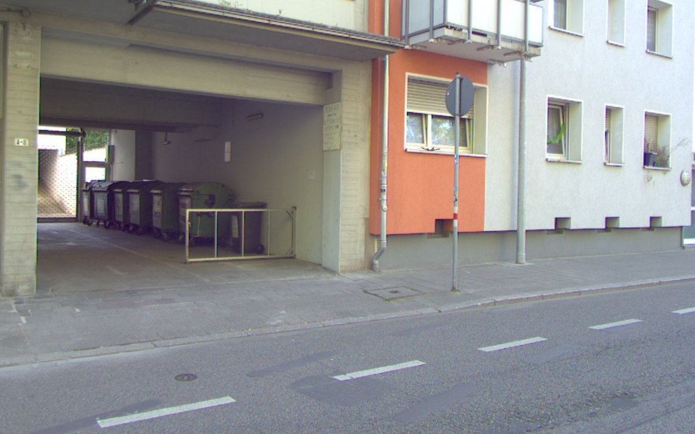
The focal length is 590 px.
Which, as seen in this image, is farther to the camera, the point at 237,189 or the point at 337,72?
the point at 237,189

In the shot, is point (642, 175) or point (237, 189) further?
point (642, 175)

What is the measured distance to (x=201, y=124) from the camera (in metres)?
14.4

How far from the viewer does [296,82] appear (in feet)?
33.4

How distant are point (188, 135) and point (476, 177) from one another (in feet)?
24.3

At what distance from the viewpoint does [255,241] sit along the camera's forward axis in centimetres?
1226

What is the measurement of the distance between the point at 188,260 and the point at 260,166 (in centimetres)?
317

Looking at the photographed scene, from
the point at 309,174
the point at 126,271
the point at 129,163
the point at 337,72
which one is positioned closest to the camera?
the point at 126,271

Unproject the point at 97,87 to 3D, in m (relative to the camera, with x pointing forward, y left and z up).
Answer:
(12.35, 5.54, 2.75)

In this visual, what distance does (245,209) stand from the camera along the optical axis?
12.0 meters

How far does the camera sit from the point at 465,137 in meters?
12.2

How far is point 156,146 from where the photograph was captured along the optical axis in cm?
1782

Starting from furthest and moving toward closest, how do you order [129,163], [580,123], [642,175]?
[129,163] > [642,175] > [580,123]

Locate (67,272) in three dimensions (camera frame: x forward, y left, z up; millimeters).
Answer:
(8293, 4136, -796)

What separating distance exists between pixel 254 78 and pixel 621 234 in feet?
34.1

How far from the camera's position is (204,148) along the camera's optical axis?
14887mm

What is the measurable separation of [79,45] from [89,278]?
319 cm

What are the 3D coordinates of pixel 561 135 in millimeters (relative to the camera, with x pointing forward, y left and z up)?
(14130, -4855, 1813)

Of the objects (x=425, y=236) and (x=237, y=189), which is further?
(x=237, y=189)

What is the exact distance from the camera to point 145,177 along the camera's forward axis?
54.2ft

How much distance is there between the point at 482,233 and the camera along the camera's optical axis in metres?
12.4

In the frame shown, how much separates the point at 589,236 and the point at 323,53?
8.35 m

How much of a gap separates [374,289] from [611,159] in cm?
847
